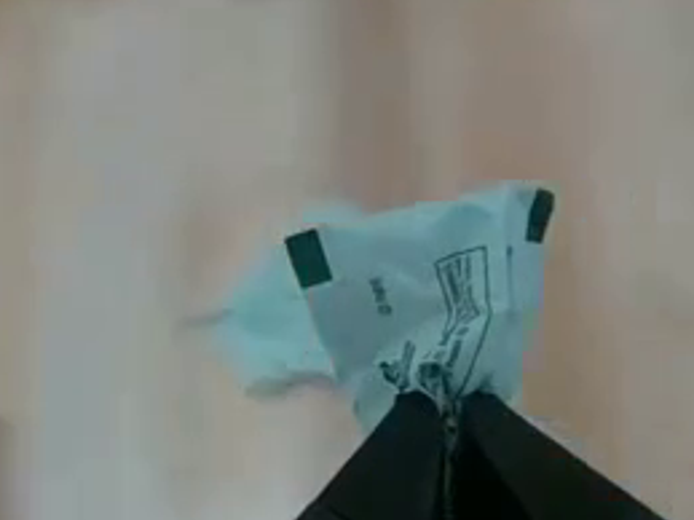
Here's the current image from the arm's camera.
Q1. What's the camera depth reading for the surface at [127, 387]? No need to be exact.
A1. 26cm

Q2. What's the distance between the surface at [108, 301] and the surface at [363, 159]? No need to be exact.
A2. 9cm

Q3. Range to the surface at [113, 505]? No need to be exact.
A3. 25cm

Q4. Seen from the camera, which is farther off, the surface at [438, 381] or the surface at [62, 269]?
A4. the surface at [62, 269]

Q5. What distance is the surface at [108, 301] from the camera at? No need to be exact.
A5. 28cm

Q6. How far would I have to move to get from the surface at [62, 269] to the surface at [438, 381] in a straight line? No need to be exact.
A6. 20cm

Q7. Give the depth of the surface at [363, 159] relative to the camera. No need to be exact.
A7. 28cm

Q8. From the surface at [132, 314], how far is the surface at [113, 505]? No need to be exact.
A8. 6cm

